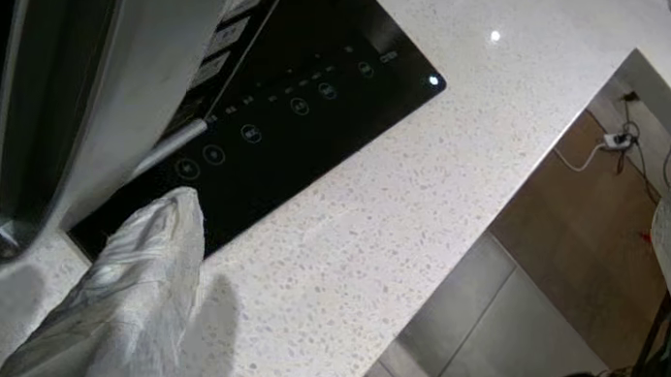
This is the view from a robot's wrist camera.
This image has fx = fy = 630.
**Say the depth of the spot at 513,102. No need to be exact. Reply in plain English.**
Looking through the camera, the spot at 513,102 is about 0.54 metres away.

**Say how much deeper the spot at 339,165 sits than the spot at 316,347. No need to be exact. Reply in plain English.**
The front-to-back separation from the spot at 316,347 back to the spot at 339,165 is 0.07 metres.

**In this photo, does the spot at 281,88 lie less than 0.3 metres from the point the shot was taken from? Return a boolean.**
False

**Find the distance between the spot at 335,62 and the camera. No need to be exact. Reply in plain English.**
The estimated depth of the spot at 335,62 from the camera is 0.44 metres.

**How far away does the spot at 534,315 sit from the point where this was shot? No need to be exact. Reply in plain English.**
In this image, the depth of the spot at 534,315 is roughly 1.49 metres.

